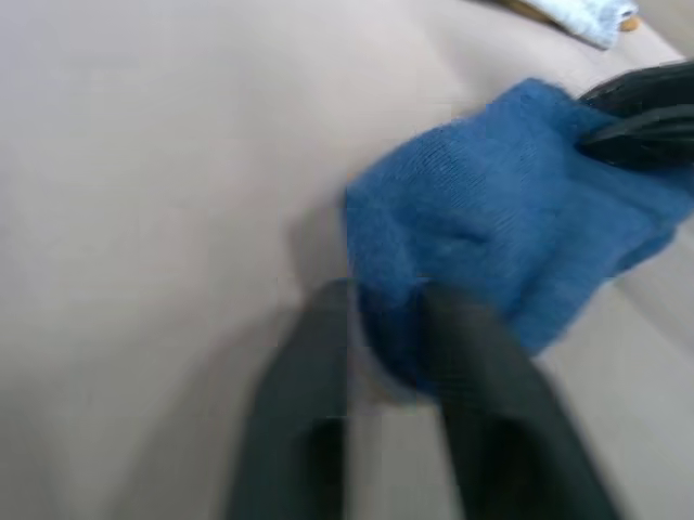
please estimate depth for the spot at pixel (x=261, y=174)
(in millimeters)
130 mm
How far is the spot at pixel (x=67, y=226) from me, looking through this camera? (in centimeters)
10.2 cm
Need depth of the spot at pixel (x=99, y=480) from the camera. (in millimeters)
77 mm
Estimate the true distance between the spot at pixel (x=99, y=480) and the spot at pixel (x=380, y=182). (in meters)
0.090 m
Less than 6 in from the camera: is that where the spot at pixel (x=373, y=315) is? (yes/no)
yes
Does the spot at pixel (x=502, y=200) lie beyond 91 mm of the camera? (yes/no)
yes
